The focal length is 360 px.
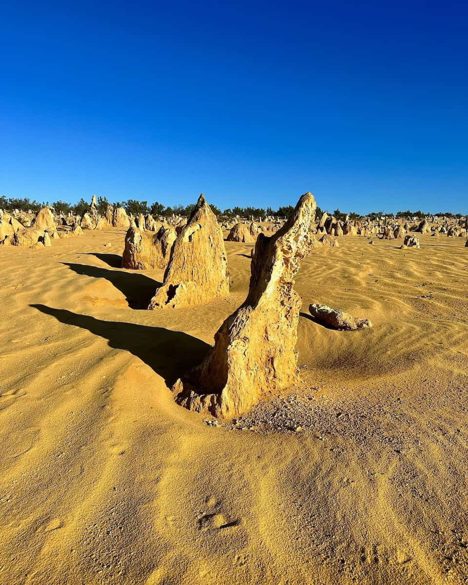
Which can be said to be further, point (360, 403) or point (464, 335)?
point (464, 335)

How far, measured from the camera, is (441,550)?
1809 mm

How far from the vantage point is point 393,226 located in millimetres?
26188

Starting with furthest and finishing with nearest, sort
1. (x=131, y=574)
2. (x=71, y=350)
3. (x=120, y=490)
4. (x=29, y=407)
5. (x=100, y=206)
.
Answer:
(x=100, y=206) > (x=71, y=350) > (x=29, y=407) > (x=120, y=490) > (x=131, y=574)

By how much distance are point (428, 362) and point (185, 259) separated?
159 inches

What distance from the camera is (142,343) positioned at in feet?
14.3

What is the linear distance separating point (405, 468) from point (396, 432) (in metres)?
0.43

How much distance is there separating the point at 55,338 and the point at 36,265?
5.48 metres

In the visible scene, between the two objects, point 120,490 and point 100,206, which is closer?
point 120,490

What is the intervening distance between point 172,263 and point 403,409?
4315mm

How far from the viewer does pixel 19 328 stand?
4.89 m

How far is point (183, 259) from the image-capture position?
633 centimetres

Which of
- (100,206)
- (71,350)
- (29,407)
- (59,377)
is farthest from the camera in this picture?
(100,206)

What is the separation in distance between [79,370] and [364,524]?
2.81 meters

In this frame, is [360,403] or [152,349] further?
[152,349]

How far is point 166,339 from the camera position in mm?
4559

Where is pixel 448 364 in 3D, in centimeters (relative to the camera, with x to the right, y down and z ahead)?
(233, 78, 393)

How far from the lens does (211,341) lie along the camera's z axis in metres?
4.85

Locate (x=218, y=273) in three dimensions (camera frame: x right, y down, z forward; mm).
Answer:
(-293, -347, 6676)

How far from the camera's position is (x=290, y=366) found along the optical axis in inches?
149

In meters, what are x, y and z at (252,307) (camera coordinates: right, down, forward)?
(0.18, 0.14, 3.49)

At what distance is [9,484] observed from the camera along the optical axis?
2145mm

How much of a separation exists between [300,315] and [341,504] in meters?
3.70
